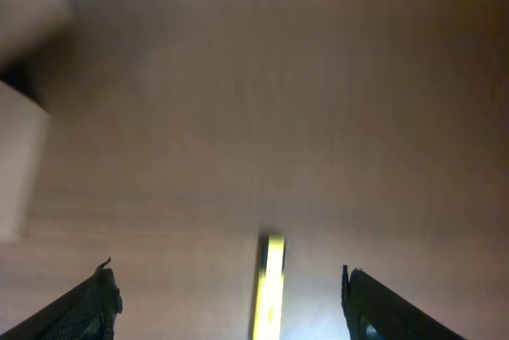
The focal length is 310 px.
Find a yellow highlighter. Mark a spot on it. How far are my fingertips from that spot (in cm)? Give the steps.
Where the fingertips would meet: at (231, 285), depth: about 9.5 cm
Yellow highlighter: at (270, 278), depth: about 30.5 cm
Ahead = object depth - fingertip depth = 30.5 - 9.5 = 21.0 cm
Right of the fingertips: about 3.7 cm
Down from the fingertips: about 7.0 cm
Distance = sqrt(ahead^2 + right^2 + down^2) = sqrt(21.0^2 + 3.7^2 + 7.0^2) = 22.4 cm
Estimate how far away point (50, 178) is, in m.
0.311
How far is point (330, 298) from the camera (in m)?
0.322
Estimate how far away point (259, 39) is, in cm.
34.5
